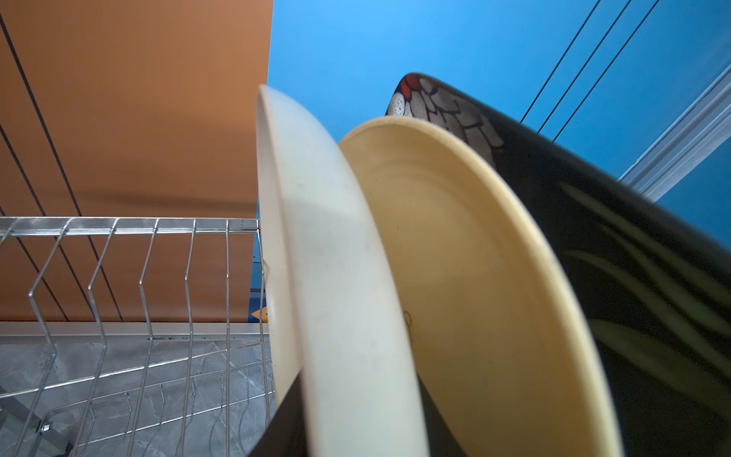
* **the black floral plate at (x=648, y=273) distance from viewpoint (m):** 0.066
* **the black floral plate at (x=648, y=273) left/right of gripper:** right
* **wrist cam up-down from the tool axis to the black floral plate at (x=648, y=273) (m; positive means down):** -0.047
